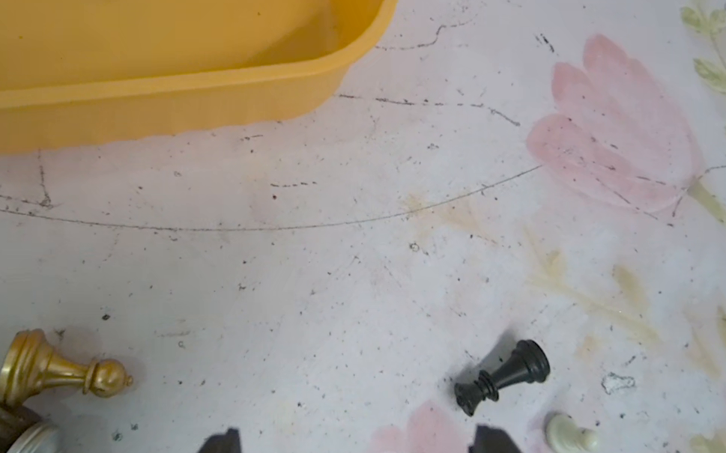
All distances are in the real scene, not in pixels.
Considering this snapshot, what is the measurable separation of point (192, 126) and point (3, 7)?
0.106 m

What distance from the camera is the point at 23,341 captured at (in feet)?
0.593

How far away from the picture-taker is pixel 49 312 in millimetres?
202

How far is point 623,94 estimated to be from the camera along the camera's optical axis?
295 mm

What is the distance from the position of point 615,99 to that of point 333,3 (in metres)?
0.172

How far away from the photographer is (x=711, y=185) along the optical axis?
29.2 cm

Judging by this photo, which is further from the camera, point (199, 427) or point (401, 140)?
point (401, 140)

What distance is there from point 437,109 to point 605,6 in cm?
14.2

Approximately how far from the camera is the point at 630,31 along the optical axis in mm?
309

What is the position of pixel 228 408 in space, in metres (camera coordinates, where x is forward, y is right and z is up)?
(0.209, -0.054, -0.067)

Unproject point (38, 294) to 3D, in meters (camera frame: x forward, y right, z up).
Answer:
(0.203, -0.129, -0.025)

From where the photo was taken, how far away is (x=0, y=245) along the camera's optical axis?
204 mm

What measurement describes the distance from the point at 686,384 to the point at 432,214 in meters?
0.148

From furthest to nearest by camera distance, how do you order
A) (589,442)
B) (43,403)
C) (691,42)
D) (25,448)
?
(691,42) → (589,442) → (43,403) → (25,448)

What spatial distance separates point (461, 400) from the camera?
22.3 centimetres

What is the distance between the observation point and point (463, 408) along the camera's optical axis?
0.734 ft

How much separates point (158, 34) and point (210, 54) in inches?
1.03

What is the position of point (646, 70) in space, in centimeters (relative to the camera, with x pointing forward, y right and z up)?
(30.3, 17.3, 9.0)

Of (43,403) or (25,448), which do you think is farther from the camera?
(43,403)

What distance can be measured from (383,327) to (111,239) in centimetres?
12.3

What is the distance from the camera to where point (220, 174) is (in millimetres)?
231

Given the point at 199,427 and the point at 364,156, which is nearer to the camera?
the point at 199,427

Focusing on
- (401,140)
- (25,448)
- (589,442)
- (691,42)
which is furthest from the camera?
(691,42)
